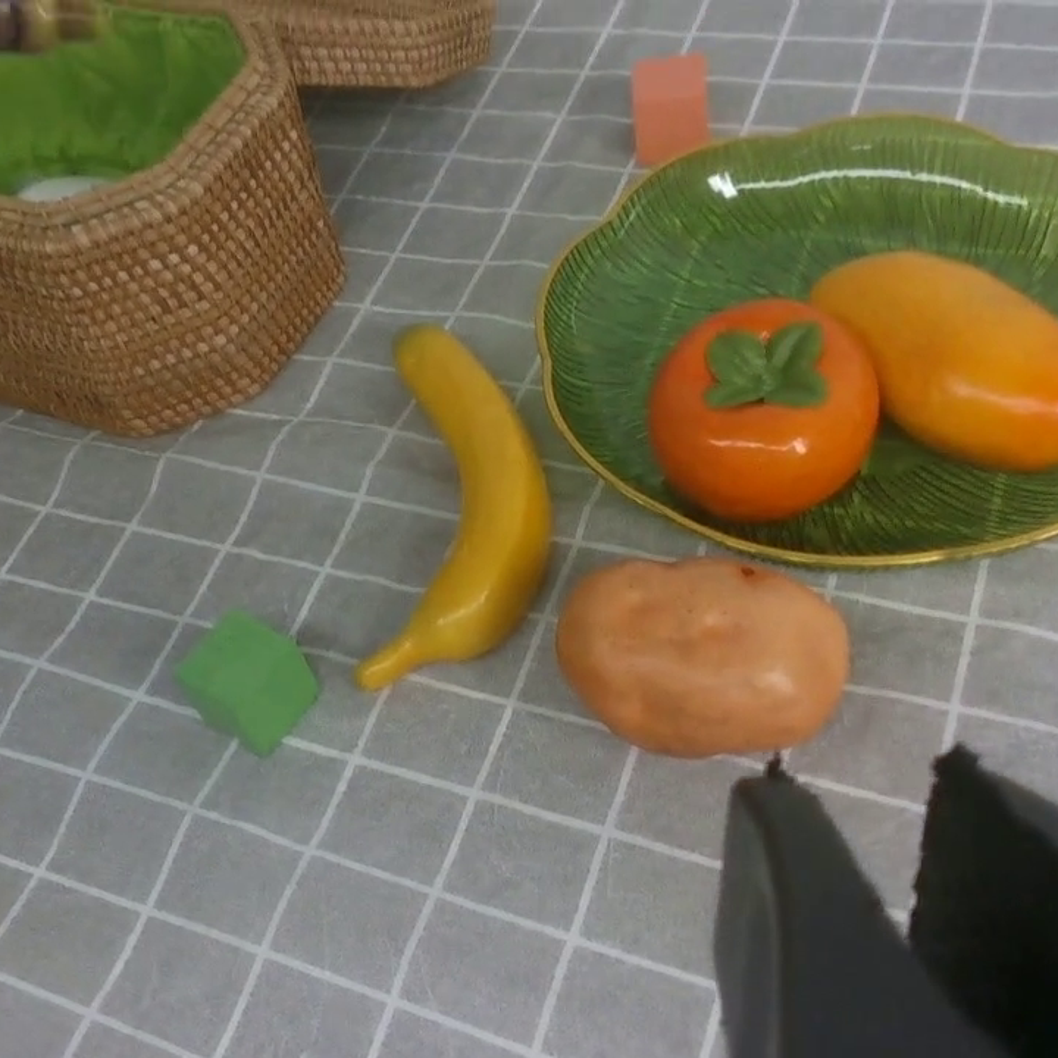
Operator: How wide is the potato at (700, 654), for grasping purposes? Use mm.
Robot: 65 millimetres
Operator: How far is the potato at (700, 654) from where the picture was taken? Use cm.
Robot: 42.6 centimetres
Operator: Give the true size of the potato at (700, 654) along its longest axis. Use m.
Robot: 0.093 metres
